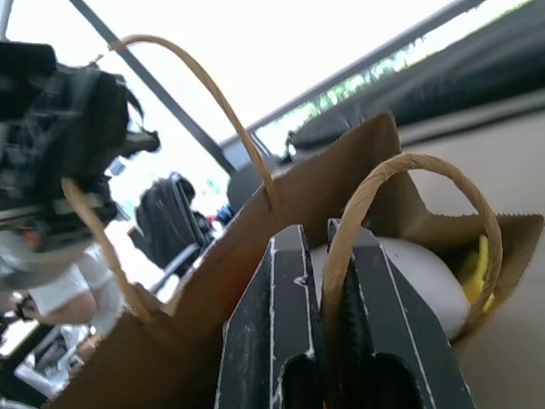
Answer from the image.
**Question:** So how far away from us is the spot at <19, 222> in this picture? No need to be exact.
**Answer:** approximately 7 inches

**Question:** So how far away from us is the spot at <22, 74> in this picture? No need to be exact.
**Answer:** approximately 8 inches

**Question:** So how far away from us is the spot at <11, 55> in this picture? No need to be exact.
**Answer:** approximately 7 inches

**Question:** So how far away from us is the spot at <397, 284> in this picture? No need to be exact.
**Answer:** approximately 3 inches

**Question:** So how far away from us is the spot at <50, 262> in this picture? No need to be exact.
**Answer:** approximately 9 inches

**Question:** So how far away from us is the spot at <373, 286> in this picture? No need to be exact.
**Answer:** approximately 3 inches

